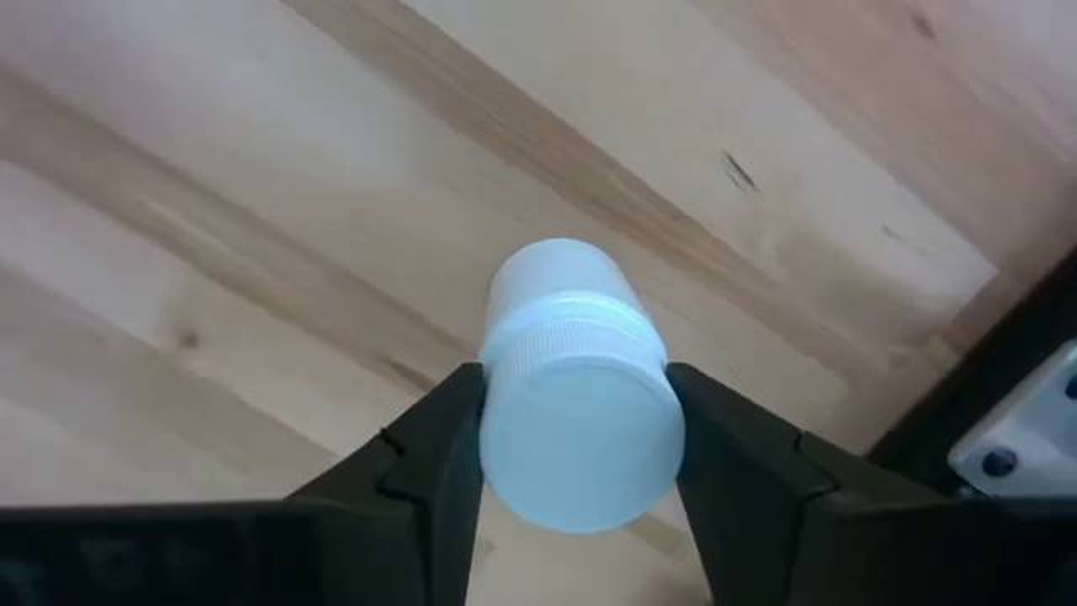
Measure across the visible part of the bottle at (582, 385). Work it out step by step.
True span: about 3.1 cm
Opposite edges: (487, 385), (670, 385)
Span in the image = 670 - 487 = 183 px
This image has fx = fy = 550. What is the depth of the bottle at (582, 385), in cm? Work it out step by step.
Distance = focal length * true span / span in the image = 550 * 3.1 / 183 = 9.3 cm
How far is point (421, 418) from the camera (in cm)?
8.1
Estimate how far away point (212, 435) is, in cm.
18.0
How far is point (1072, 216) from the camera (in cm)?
15.5
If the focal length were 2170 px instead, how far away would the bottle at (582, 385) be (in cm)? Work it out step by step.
Distance = focal length * true span / span in the image = 2170 * 3.1 / 183 = 36.8 cm
